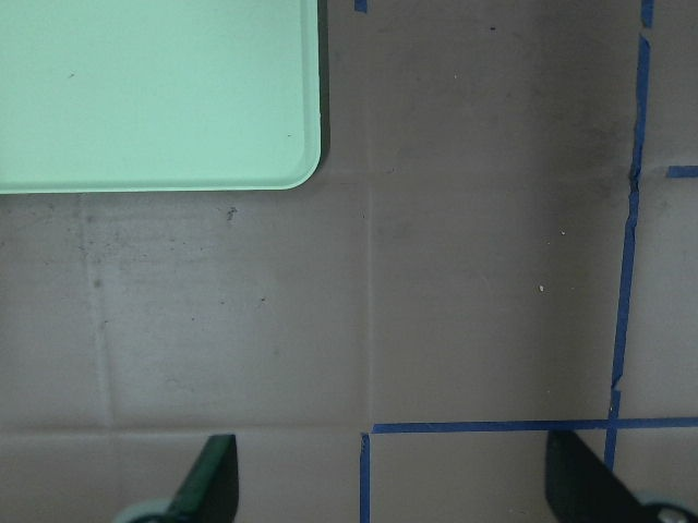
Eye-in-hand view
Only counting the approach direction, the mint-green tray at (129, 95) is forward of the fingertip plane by 28 centimetres.
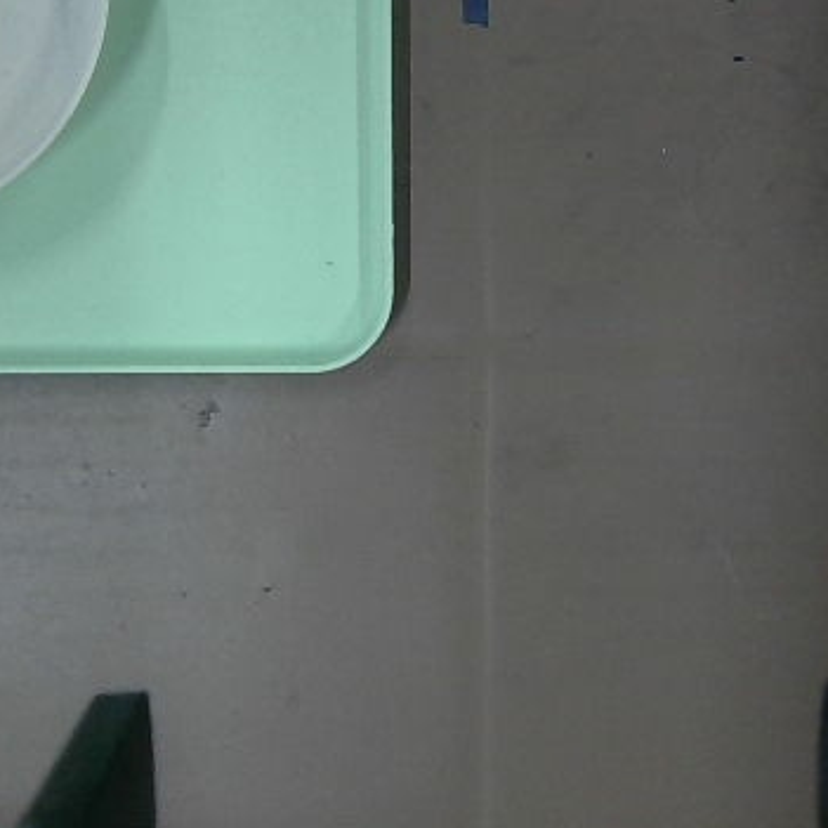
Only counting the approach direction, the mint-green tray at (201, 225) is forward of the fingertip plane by 31 centimetres.
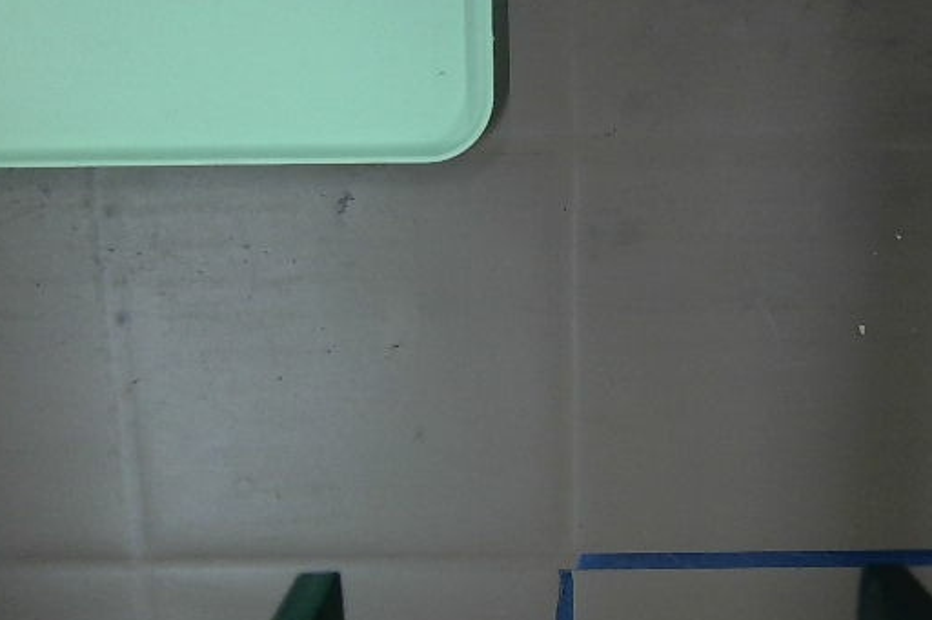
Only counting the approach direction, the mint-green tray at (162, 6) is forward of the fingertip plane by 28 centimetres.
